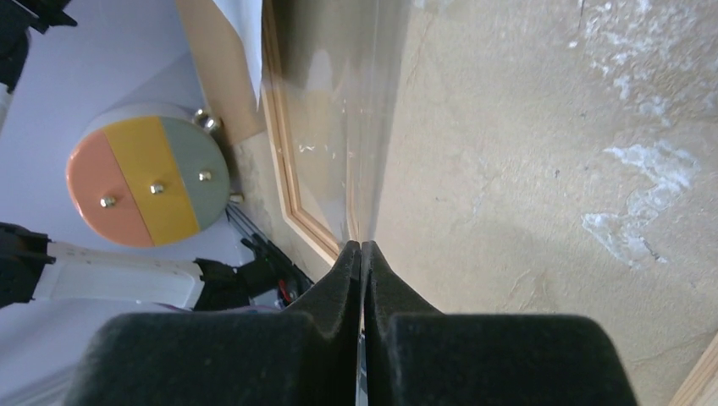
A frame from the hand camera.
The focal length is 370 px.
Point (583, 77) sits 15.9 centimeters from the camera.
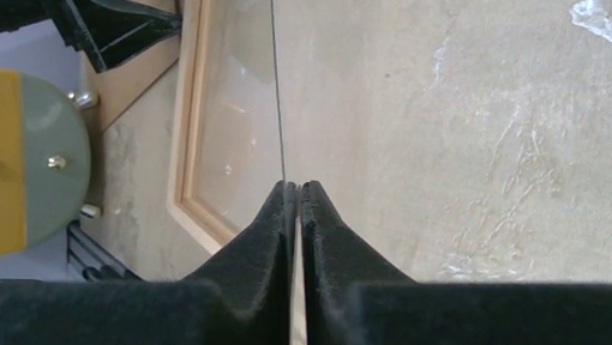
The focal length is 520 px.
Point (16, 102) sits 61.5 centimeters from the camera.
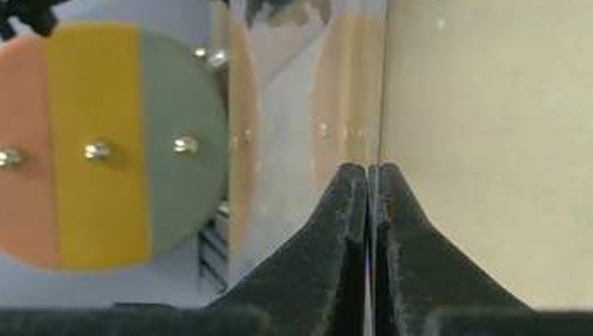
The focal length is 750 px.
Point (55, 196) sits 69.5 centimeters from the camera.
